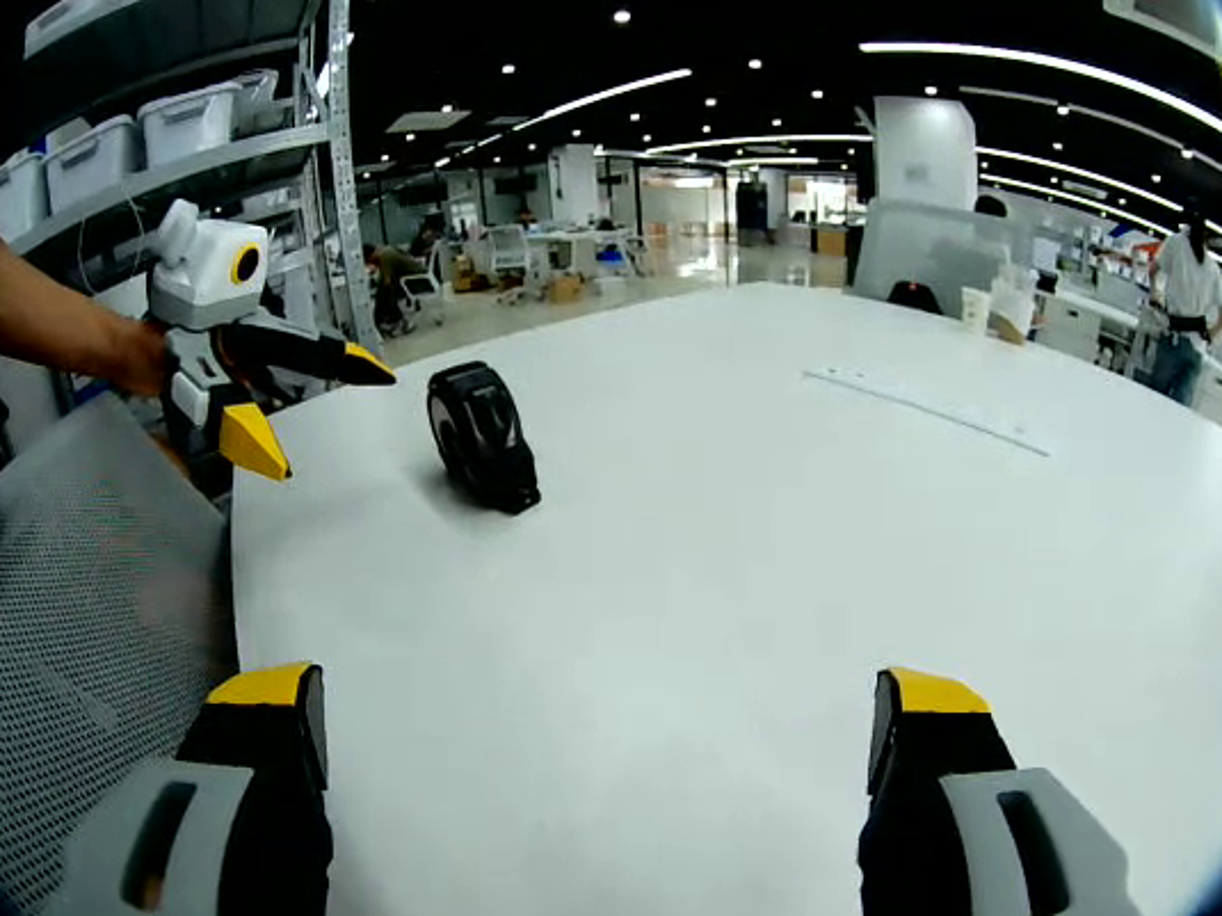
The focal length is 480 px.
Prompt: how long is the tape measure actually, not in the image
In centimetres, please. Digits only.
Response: 10.3

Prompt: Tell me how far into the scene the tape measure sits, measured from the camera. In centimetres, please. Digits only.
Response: 29.7

